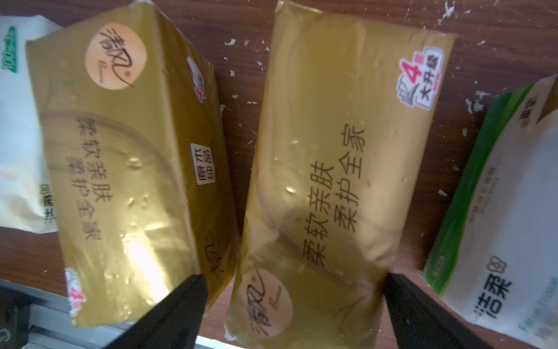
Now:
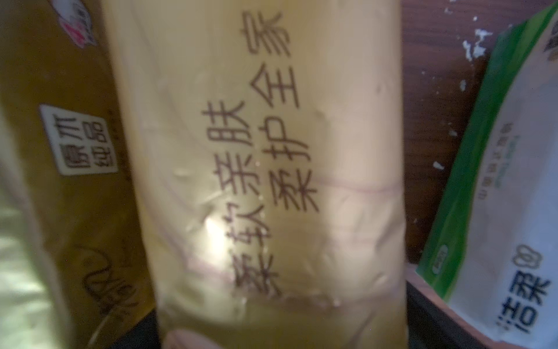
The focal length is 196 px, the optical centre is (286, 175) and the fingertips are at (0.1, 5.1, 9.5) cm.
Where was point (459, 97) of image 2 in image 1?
[461, 141]
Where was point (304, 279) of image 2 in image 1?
[337, 264]
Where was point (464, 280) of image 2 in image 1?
[454, 280]
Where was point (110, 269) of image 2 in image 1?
[213, 245]
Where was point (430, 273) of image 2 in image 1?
[431, 276]
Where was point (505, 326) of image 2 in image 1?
[480, 313]
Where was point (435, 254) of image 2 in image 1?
[435, 262]
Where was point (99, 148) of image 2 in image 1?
[209, 167]
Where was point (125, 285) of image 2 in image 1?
[219, 257]
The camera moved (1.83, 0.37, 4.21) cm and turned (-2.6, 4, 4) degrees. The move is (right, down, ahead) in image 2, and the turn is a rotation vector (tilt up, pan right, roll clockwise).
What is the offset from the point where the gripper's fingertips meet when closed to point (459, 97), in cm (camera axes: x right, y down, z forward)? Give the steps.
In image 1: (461, 141)
Lens distortion: small, but non-square pixels can throw off triangulation
Depth ≈ 12.4 cm
Right of the camera ≈ 11.0 cm
Down from the camera ≈ -4.6 cm
Offset = (right, down, depth) - fingertips = (11.0, -4.6, 12.4) - (0.1, 5.1, 9.5) = (10.9, -9.7, 2.9) cm
Is that point where the fingertips would close? no
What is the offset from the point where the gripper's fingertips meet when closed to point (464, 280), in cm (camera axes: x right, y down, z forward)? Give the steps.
In image 1: (454, 280)
Lens distortion: small
Without the rotation = (454, 280) rotated by (2.6, -4, -4) degrees = (434, 253)
Parallax in x = 434 - 464 = -30 px
Pixels from centre = 434 - 286 = 148 px
Depth = (focal length × move right - pixels from centre × move ahead) / parallax = (196 × 1.83 - 148 × 4.21) / (-30) = (358.68 - 623.08) / (-30) = -264.4 / (-30) = 8.8 cm
Right of the camera ≈ 8.0 cm
Down from the camera ≈ 4.4 cm
Offset = (right, down, depth) - fingertips = (8.0, 4.4, 8.8) - (0.1, 5.1, 9.5) = (7.9, -0.7, -0.7) cm
Is that point where the fingertips would close? no
